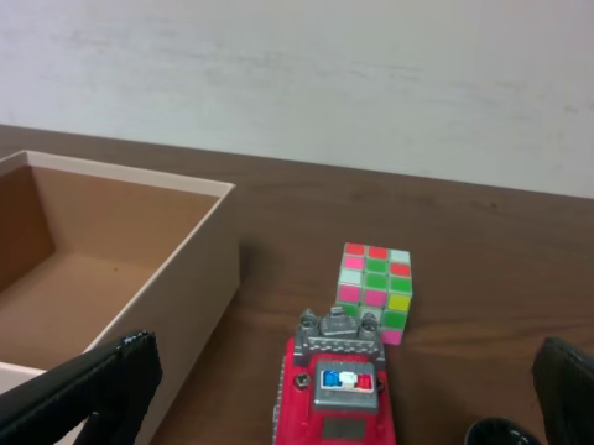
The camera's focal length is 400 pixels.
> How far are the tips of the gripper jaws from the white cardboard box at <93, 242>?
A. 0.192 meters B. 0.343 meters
B
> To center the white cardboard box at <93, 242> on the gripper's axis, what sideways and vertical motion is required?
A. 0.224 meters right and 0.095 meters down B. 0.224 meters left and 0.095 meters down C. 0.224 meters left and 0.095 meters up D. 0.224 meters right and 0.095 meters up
B
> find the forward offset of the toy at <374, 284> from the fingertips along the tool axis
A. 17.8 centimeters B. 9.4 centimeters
A
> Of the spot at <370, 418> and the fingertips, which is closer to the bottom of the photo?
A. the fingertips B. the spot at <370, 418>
B
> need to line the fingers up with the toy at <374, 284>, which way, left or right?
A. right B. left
A
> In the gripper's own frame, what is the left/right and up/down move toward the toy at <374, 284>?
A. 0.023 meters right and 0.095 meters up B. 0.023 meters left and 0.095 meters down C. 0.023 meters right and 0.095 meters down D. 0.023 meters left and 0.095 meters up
C
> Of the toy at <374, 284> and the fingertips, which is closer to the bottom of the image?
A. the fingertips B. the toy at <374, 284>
A
